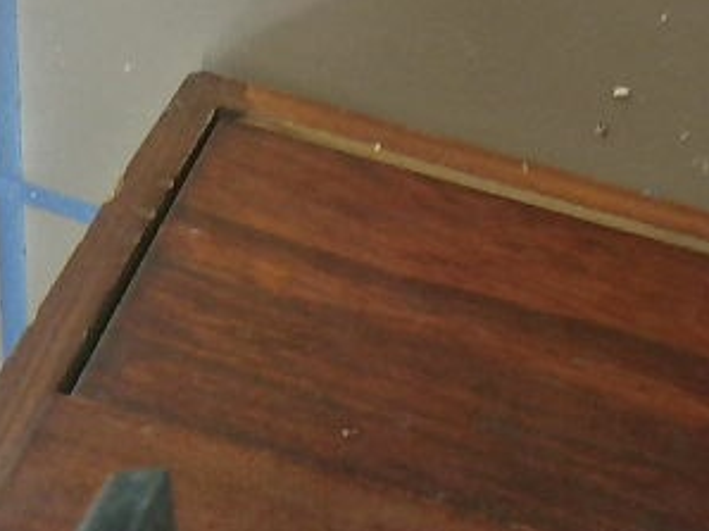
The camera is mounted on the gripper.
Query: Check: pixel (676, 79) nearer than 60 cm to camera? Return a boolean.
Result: true
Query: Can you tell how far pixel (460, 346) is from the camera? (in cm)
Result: 25.5
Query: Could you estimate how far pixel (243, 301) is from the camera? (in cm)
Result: 25.5
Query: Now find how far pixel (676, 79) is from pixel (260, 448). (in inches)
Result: 5.4
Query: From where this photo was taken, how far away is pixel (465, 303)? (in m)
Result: 0.263
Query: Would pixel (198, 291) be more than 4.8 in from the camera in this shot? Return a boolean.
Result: true
